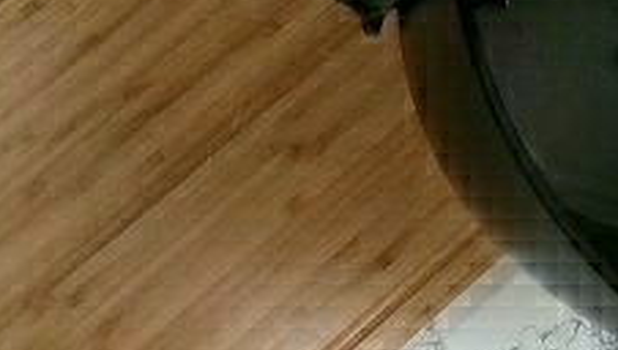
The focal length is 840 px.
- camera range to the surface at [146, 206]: 43.2 cm
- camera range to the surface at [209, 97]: 44.3 cm
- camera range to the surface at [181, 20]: 45.1 cm
